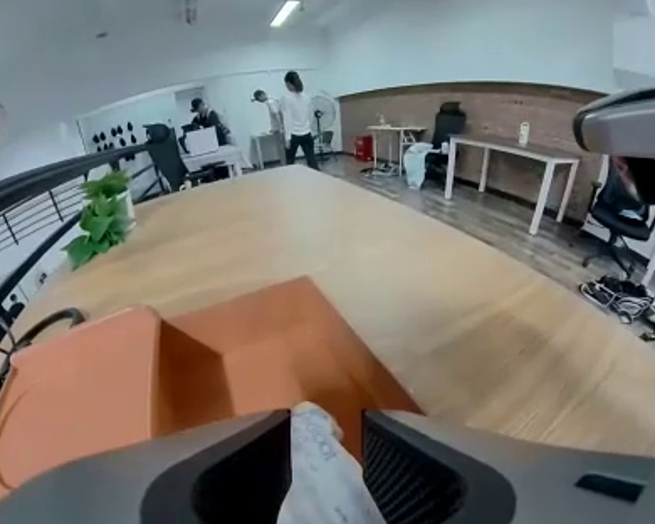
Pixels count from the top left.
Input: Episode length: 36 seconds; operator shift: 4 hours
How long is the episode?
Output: 36 seconds
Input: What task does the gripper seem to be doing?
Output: Moving a whitish item at an orange container
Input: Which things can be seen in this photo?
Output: A gripper holding a whitish item, an orange container, a wooden table, a green plant, desks, office chairs, a standing fan and some people.
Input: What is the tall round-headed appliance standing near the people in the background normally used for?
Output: Blowing air to cool people
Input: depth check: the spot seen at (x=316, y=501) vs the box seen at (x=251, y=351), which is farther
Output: The box.
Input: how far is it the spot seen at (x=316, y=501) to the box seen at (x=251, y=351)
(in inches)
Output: Approximately 5 inches.
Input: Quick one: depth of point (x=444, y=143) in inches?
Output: Approximately 127 inches.
